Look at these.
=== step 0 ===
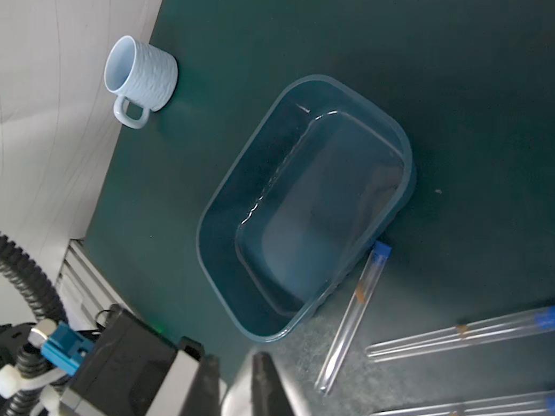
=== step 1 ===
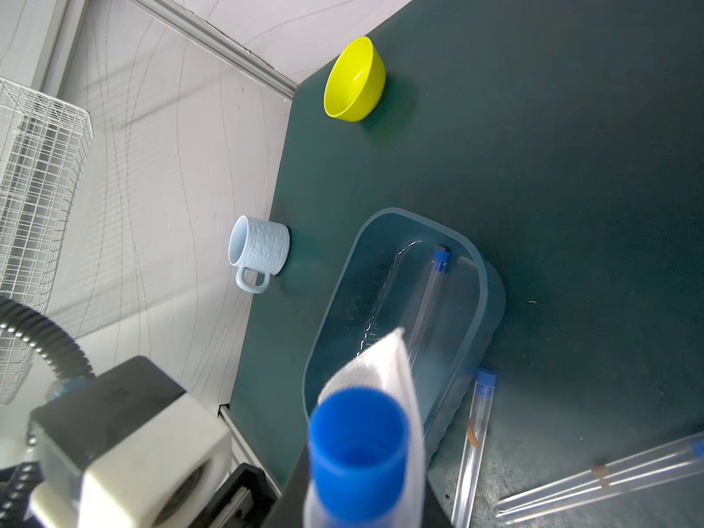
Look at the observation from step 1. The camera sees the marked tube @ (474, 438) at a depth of 257 millimetres.
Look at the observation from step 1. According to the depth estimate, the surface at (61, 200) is 480 millimetres from the camera.
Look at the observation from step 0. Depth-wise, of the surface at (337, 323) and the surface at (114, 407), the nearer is the surface at (114, 407).
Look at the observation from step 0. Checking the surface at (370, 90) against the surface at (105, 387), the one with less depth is the surface at (105, 387).
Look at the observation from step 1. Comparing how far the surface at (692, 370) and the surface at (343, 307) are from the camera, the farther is the surface at (343, 307).
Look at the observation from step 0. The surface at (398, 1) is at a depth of 401 millimetres.
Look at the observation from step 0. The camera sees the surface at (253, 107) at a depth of 491 millimetres.
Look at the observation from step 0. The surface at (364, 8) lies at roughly 421 millimetres from the camera.
